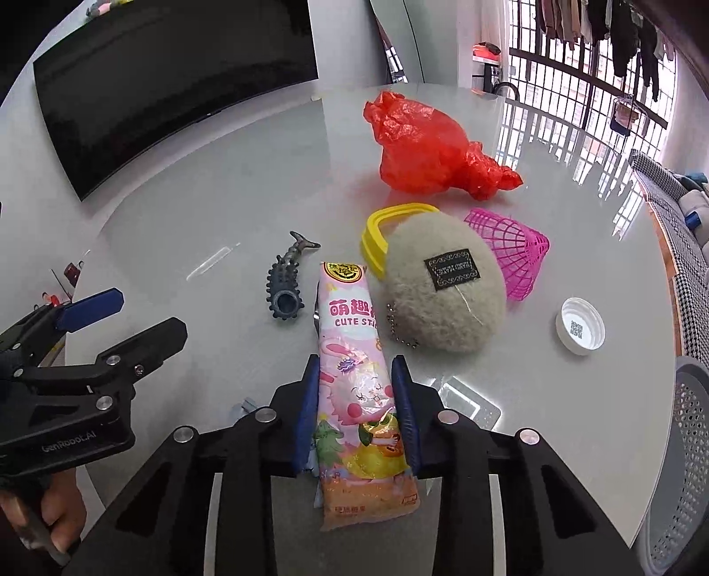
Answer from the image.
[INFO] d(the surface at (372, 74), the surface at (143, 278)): 84.1 in
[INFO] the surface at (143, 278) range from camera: 8.3 in
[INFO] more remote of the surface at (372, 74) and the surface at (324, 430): The surface at (372, 74)
